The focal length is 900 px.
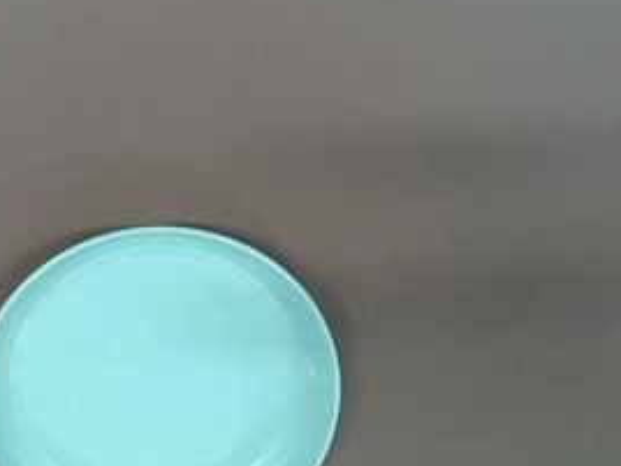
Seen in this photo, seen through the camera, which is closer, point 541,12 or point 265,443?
point 541,12

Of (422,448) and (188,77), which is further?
(422,448)

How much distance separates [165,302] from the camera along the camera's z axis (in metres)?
0.487

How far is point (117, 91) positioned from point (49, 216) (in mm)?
76

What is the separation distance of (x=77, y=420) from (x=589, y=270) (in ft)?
0.985

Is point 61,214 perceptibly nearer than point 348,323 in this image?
Yes

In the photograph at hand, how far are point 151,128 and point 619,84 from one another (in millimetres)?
251

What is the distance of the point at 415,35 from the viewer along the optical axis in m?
0.475

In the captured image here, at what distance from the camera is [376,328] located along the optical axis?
20.49 inches

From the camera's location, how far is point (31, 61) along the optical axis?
438 mm

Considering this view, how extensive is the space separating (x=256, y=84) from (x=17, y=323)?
0.179m

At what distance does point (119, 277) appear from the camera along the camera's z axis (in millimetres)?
477

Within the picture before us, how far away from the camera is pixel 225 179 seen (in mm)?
477

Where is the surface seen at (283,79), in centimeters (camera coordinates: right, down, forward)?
(-1.5, -8.0, 46.8)

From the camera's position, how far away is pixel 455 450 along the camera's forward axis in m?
0.554

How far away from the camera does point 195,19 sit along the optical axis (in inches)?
17.69

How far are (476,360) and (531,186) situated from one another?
0.344 ft

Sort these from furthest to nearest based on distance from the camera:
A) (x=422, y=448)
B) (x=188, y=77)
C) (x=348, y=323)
(x=422, y=448) → (x=348, y=323) → (x=188, y=77)

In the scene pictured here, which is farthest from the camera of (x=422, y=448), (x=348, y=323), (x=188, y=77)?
(x=422, y=448)

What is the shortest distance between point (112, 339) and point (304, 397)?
113mm

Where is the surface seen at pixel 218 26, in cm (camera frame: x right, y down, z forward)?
(-4.7, -10.5, 45.3)

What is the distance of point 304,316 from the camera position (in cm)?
49.1

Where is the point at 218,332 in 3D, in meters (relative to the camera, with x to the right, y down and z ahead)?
(-0.052, 0.055, 0.499)
